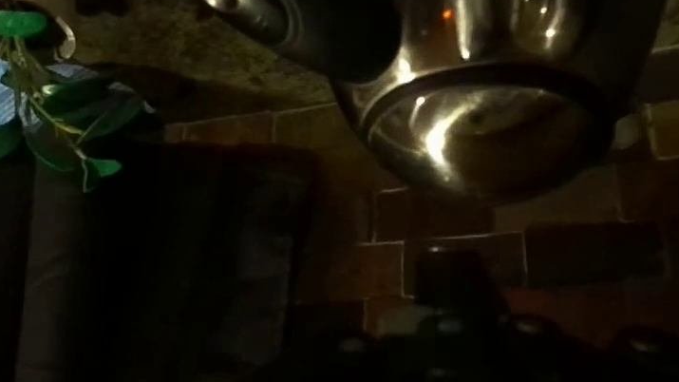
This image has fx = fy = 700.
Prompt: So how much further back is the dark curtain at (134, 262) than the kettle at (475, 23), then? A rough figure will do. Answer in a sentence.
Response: The dark curtain at (134, 262) sits deeper in the scene than the kettle at (475, 23), by 43 centimetres.

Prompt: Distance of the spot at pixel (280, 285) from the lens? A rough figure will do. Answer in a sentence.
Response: Relative to the camera, the spot at pixel (280, 285) sits at a depth of 60 centimetres.

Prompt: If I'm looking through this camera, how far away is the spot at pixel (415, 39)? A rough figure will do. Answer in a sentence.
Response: The distance from the camera to the spot at pixel (415, 39) is 22 centimetres.

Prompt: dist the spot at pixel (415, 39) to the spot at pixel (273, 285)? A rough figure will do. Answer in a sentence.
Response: The Euclidean distance from the spot at pixel (415, 39) to the spot at pixel (273, 285) measures 41 centimetres.

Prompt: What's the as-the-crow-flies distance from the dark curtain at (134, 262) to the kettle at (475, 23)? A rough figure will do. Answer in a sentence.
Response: As the crow flies, the dark curtain at (134, 262) to the kettle at (475, 23) is 50 centimetres.

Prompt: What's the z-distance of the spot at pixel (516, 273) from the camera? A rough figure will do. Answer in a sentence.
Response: From the viewpoint of this photo, the spot at pixel (516, 273) is 56 centimetres away.

